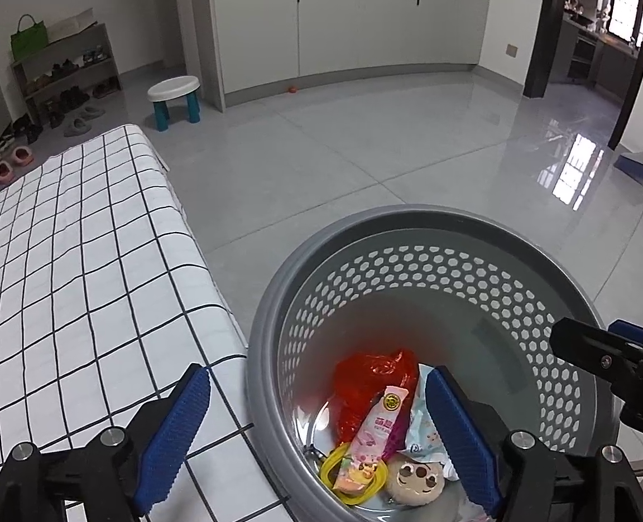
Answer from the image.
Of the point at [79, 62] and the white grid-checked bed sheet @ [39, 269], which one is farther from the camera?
the point at [79, 62]

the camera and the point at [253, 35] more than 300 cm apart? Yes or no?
no

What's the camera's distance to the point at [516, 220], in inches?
~39.6 in

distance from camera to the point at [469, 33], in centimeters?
~197.5 cm

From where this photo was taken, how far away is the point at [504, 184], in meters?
~1.148 m

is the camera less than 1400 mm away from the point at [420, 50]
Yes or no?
no

